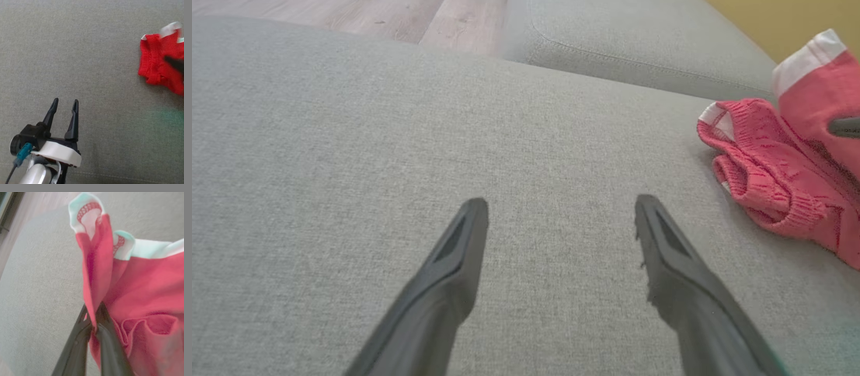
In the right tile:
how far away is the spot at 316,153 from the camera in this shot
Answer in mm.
The spot at 316,153 sits about 242 mm away.
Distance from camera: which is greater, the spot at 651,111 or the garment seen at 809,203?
The spot at 651,111.
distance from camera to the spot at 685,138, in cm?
I'd estimate 33.4 cm.
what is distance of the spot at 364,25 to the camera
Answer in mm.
Estimated at 1275 mm.
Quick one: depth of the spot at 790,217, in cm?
I'd say 23.6 cm.
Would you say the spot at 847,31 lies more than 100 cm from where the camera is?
no
